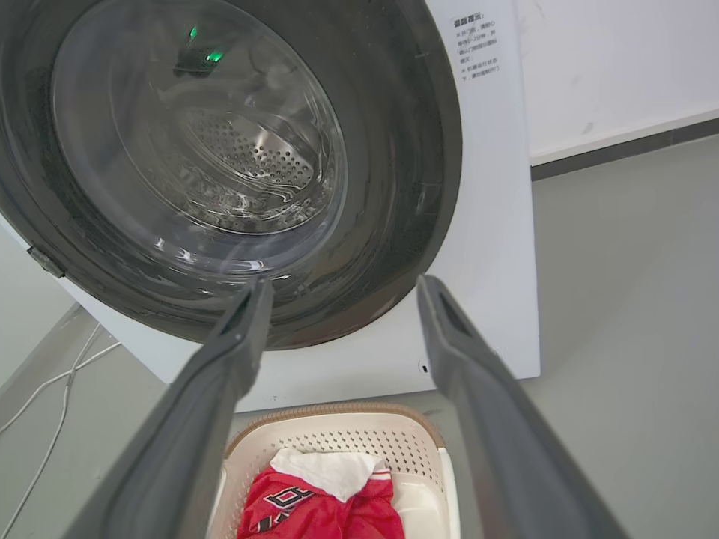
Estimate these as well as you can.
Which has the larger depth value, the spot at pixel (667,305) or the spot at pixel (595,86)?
the spot at pixel (595,86)
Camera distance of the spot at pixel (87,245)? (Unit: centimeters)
approx. 41.8 cm
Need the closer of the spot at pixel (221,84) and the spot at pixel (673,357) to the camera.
the spot at pixel (221,84)
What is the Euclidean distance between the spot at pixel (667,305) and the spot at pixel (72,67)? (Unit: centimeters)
approx. 85.9 cm
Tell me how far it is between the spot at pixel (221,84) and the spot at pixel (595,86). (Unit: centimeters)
approx. 86.1 cm
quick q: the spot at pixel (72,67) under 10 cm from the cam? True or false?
false
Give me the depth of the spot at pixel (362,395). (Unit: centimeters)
approx. 63.0 cm
